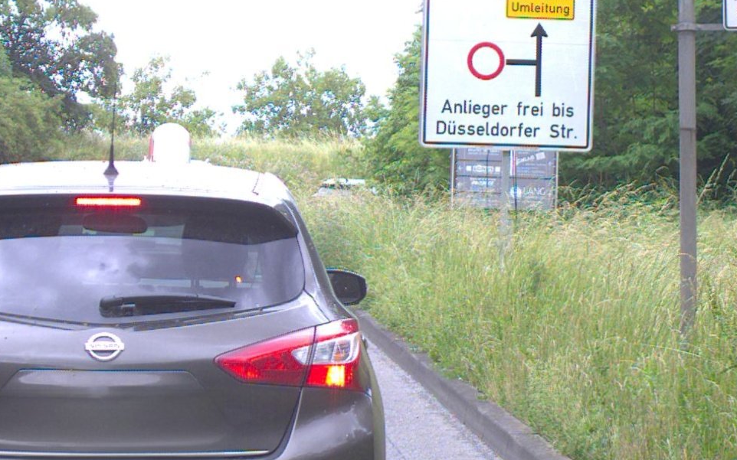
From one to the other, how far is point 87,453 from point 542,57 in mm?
16828

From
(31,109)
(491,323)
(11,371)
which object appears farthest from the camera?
(31,109)

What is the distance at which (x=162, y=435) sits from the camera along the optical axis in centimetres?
775

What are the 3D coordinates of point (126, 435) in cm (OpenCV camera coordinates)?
(-71, 60, 773)

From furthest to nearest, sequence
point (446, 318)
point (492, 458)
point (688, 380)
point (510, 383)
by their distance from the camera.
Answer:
point (446, 318) → point (510, 383) → point (492, 458) → point (688, 380)

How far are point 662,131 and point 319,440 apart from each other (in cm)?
2820

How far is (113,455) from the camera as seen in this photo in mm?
7804

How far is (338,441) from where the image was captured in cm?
787

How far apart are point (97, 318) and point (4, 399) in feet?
1.23

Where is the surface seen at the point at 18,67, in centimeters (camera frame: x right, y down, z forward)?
(-1018, -469, 7594)

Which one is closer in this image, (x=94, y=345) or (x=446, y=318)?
(x=94, y=345)

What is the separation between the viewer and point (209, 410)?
777 centimetres

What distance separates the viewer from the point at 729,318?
11320mm

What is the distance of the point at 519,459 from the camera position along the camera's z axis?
13.9 metres

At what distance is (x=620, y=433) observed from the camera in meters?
12.0

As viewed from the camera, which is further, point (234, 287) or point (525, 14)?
point (525, 14)

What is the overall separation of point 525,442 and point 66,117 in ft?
210

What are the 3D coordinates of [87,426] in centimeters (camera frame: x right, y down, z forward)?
(-83, 58, 773)

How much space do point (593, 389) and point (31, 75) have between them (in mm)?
63078

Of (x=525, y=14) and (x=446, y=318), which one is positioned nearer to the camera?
(x=446, y=318)

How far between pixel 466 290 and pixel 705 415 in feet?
31.4

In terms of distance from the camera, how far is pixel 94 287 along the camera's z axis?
9555mm

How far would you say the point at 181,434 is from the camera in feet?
25.4
